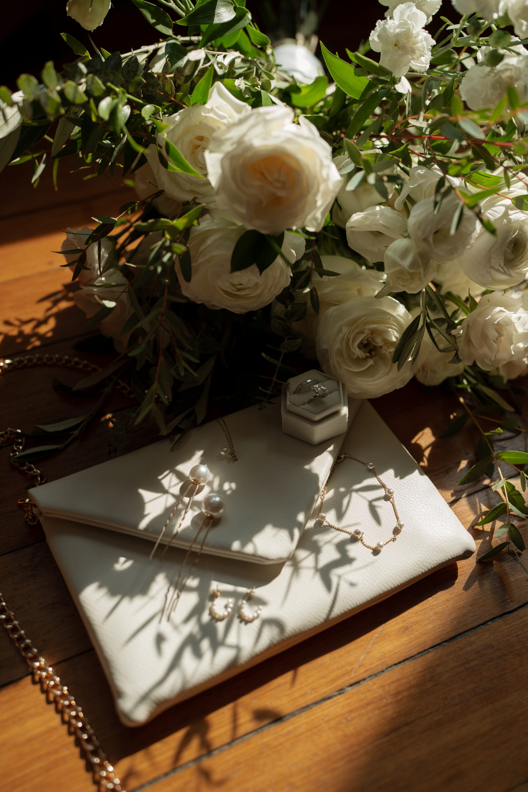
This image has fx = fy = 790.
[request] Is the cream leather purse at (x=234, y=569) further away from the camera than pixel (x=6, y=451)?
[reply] no
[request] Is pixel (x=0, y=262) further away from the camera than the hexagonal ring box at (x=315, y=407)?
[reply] yes
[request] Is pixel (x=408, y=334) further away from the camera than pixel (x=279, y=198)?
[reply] yes
